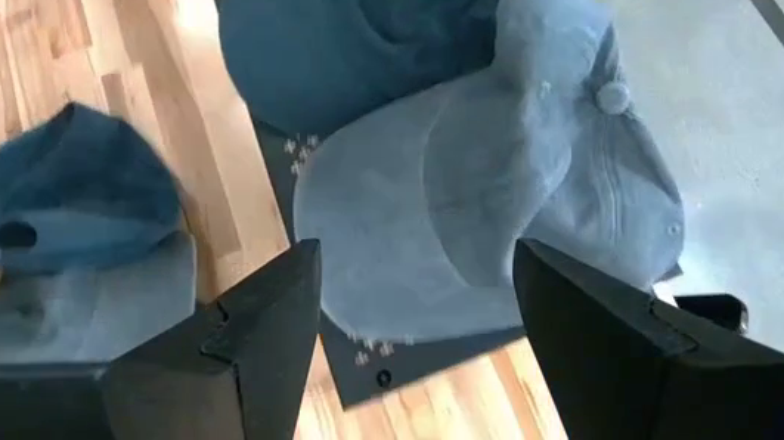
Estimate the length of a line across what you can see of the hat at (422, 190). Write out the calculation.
Physical size ≈ 18.6 cm
Edges: (300, 238), (632, 109)
Apparent size = √((632 - 300)² + (238 - 109)²) = 356 px
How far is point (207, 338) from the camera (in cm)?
6.2
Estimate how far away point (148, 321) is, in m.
0.382
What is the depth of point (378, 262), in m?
0.248
